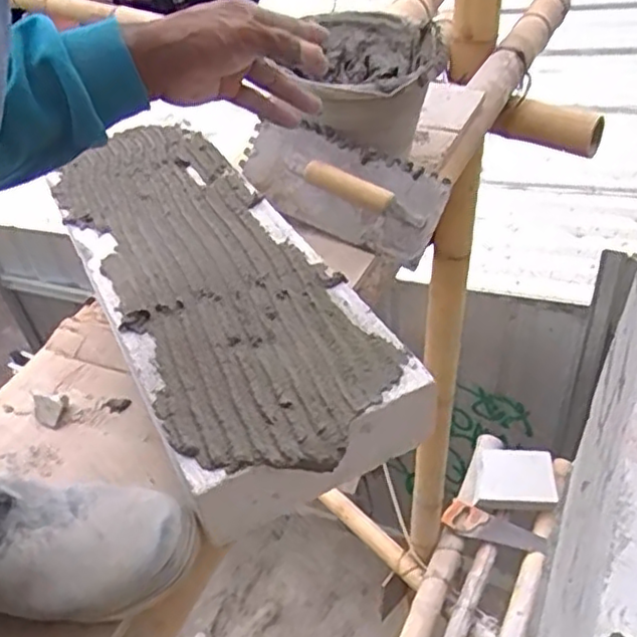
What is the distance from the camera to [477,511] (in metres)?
2.27

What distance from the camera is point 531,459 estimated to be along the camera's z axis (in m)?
2.28

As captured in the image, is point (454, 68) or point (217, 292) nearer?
point (217, 292)

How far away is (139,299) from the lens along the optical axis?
0.61 metres

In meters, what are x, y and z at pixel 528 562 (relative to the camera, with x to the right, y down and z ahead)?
(0.685, 0.793, 2.197)

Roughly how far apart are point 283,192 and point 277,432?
0.41 m

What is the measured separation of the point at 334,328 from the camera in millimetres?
560

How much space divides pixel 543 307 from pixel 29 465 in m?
2.05

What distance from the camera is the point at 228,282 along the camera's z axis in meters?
0.62

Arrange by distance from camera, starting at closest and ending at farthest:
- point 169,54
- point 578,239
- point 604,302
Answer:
point 169,54
point 604,302
point 578,239

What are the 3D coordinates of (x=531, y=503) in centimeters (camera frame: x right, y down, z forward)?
(70.8, 61.7, 224.9)

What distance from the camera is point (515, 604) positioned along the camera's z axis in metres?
2.12

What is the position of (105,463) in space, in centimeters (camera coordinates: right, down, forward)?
(-18.4, 12.5, 58.3)

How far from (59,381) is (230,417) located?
24.7 centimetres

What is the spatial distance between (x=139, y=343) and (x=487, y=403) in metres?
2.40

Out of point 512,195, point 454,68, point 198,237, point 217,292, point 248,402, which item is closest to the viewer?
point 248,402

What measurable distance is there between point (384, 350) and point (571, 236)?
7.250 feet

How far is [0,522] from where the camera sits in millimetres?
461

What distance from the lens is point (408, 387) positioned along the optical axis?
506 millimetres

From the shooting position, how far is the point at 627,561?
602 mm

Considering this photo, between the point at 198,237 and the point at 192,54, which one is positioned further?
the point at 198,237

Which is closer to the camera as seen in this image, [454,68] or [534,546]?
[454,68]

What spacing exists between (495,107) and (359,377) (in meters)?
0.77
